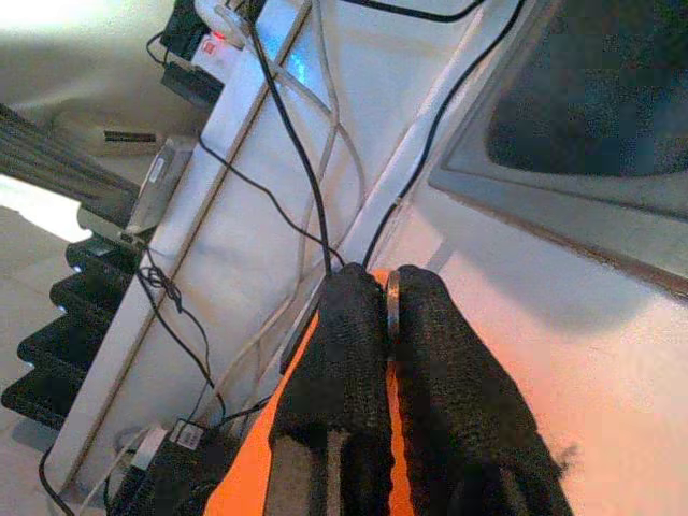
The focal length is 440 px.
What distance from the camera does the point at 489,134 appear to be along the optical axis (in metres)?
0.407

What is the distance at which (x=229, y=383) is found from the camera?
0.613 m

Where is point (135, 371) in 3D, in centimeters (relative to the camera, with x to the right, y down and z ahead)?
(-29.6, 14.9, 61.3)

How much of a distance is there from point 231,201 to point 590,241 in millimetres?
443

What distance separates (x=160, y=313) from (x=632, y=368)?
0.561 meters

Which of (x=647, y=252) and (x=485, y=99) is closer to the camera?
(x=647, y=252)

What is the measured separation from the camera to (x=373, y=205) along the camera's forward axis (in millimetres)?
547

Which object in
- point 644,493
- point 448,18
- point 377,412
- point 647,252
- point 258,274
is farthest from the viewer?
point 258,274

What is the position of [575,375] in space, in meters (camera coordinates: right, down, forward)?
(0.083, 0.039, 0.155)

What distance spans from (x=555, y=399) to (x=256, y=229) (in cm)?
44.7

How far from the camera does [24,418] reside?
737mm

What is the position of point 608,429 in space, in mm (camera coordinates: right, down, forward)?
(82, 51, 134)

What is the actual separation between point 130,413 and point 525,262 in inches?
24.29

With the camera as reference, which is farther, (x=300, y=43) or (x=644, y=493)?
(x=300, y=43)

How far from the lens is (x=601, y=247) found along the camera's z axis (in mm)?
170

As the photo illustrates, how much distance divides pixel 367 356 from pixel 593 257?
0.142 metres

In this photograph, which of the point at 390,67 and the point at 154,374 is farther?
the point at 154,374

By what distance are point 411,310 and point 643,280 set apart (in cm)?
10.8

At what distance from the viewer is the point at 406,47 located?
49.8 centimetres

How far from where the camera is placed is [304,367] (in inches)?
2.71

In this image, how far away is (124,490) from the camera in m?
0.566

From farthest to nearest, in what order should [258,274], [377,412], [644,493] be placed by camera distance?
[258,274]
[644,493]
[377,412]

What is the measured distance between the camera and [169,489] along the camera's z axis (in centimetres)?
53.0
